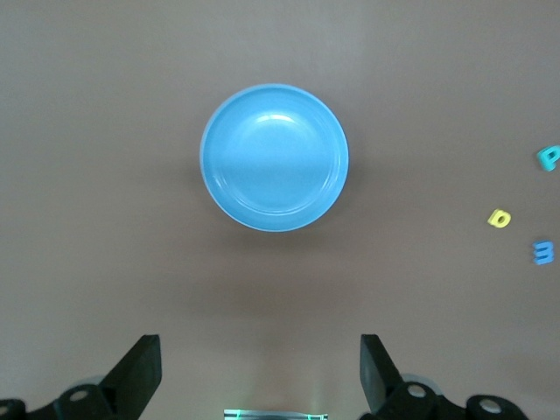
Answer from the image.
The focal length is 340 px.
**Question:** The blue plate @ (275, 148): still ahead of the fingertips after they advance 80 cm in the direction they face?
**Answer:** no

